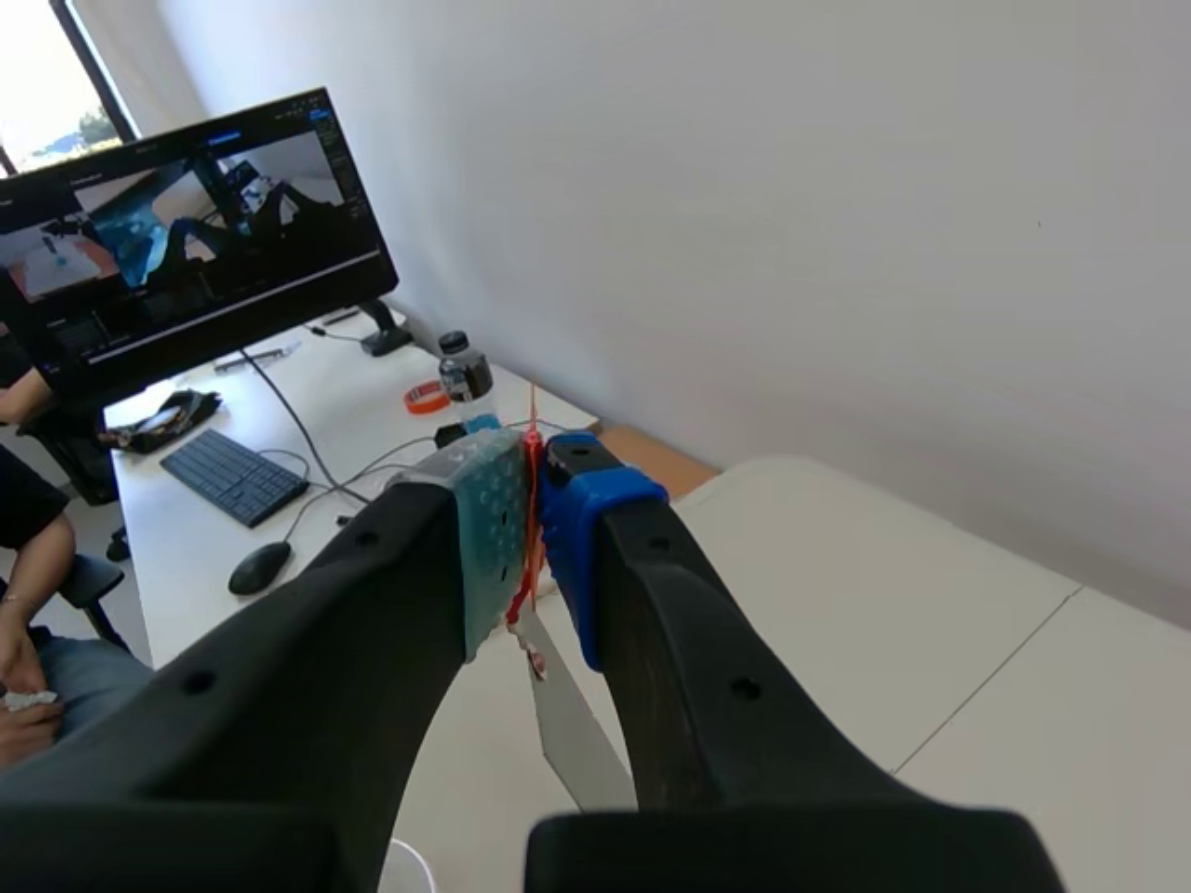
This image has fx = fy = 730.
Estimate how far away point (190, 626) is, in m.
0.95
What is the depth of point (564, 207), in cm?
100.4
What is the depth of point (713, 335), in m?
0.88
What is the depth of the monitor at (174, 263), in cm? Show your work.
Physical size ≈ 36.1 cm
Endpoints: (139, 142), (203, 362)
Size in the image = √((203 - 139)² + (362 - 142)²) = 229 px
Distance from the camera = focal length · physical size / size in the image = 730 · 36.1 / 229 = 115.1 cm
